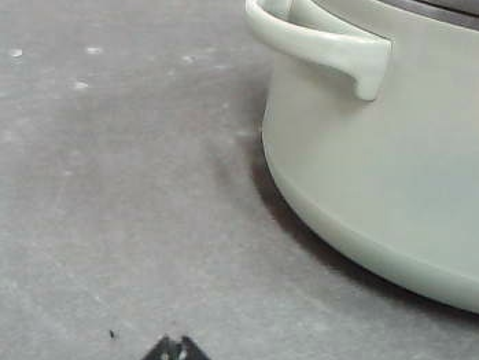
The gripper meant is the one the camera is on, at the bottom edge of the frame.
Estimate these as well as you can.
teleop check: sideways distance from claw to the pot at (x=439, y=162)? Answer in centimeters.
right 10.1

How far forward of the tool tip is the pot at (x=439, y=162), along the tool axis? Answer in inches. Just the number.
4.6

